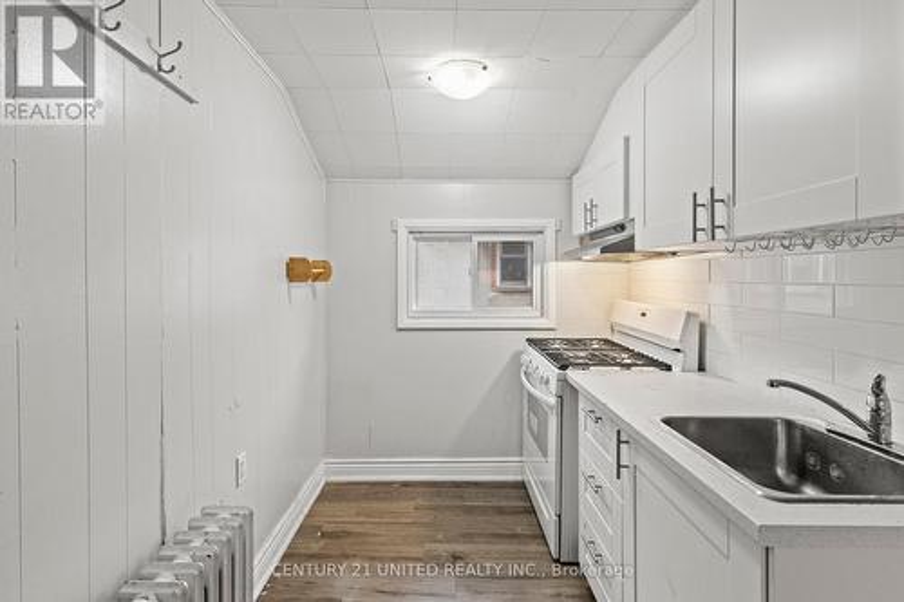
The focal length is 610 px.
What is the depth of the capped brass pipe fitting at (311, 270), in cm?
313.3
